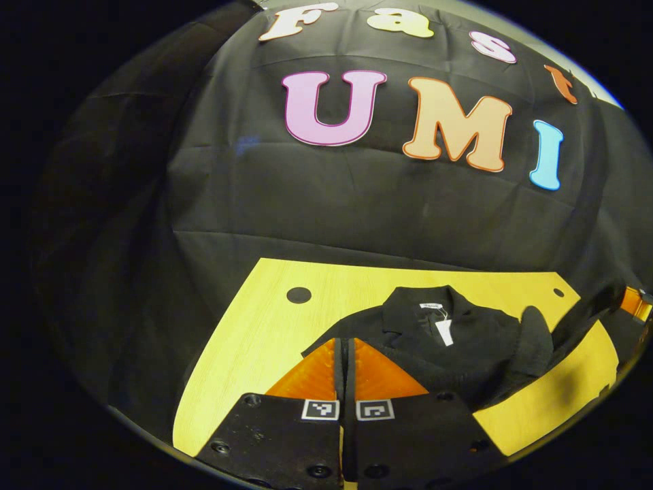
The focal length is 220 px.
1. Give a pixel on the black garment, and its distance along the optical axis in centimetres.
column 456, row 340, 27.7cm
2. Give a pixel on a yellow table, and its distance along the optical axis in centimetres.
column 239, row 354, 27.7cm
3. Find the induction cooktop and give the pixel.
can't see any induction cooktop
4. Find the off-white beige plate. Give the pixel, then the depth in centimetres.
not visible
